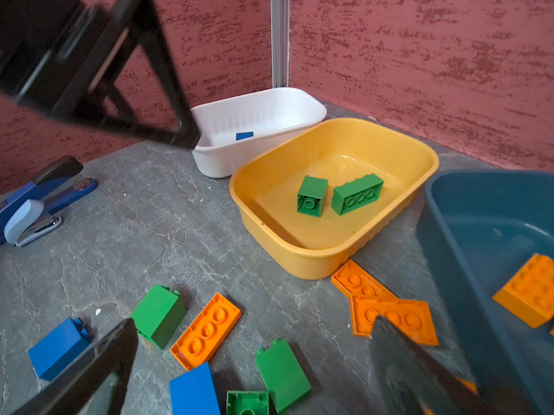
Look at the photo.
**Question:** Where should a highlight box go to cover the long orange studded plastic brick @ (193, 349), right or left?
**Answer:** left

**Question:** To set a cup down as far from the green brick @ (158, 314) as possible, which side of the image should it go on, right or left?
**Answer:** right

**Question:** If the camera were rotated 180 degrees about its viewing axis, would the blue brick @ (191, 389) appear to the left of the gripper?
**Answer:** no

